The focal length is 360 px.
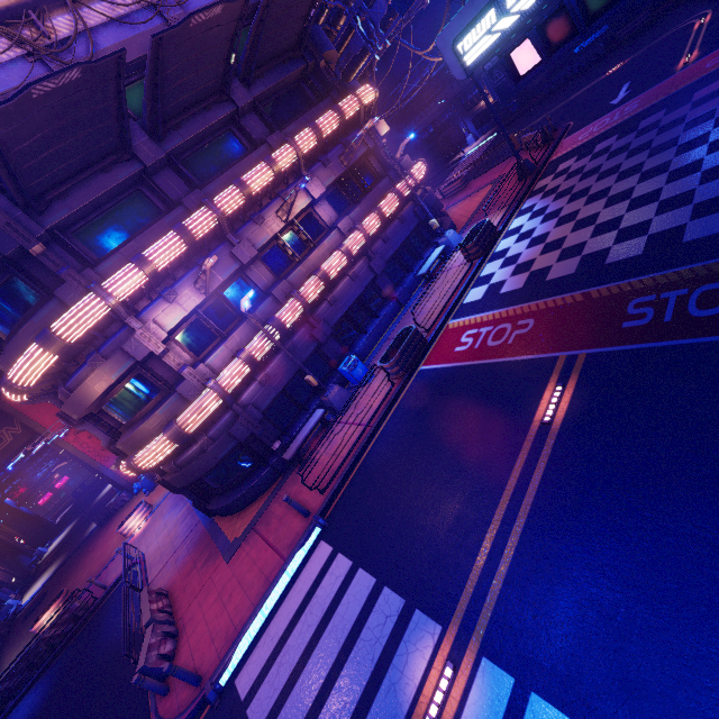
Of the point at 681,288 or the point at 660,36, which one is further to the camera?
the point at 660,36

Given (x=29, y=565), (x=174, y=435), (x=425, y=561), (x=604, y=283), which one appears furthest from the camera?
(x=29, y=565)

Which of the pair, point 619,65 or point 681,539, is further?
point 619,65

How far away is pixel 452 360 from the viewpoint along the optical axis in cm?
1284

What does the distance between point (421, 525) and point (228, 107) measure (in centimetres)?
1750

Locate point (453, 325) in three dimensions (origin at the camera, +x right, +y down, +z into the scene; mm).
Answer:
(3818, -1395, 14633)

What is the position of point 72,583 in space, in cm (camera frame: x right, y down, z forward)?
(-1990, 1554, 2492)

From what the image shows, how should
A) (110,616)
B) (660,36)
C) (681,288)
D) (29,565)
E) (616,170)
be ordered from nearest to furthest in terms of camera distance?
(681,288)
(616,170)
(110,616)
(660,36)
(29,565)

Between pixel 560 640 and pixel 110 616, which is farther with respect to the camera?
pixel 110 616

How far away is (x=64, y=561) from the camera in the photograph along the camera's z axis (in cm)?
3152

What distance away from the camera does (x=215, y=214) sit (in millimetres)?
13609

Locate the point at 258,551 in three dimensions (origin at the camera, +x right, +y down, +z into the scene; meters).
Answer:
(-3.40, 6.47, 12.14)

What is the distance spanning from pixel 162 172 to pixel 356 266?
895cm

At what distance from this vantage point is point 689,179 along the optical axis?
11039mm

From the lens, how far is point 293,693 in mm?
7707

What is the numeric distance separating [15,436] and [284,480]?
29231 millimetres

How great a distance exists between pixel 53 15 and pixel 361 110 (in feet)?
39.8

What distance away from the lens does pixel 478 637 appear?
20.1ft

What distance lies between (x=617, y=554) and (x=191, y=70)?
58.4 feet

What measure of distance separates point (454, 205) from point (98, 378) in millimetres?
25920

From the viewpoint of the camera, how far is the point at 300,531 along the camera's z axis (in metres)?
11.3

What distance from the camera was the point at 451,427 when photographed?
407 inches

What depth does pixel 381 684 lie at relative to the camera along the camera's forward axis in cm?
663
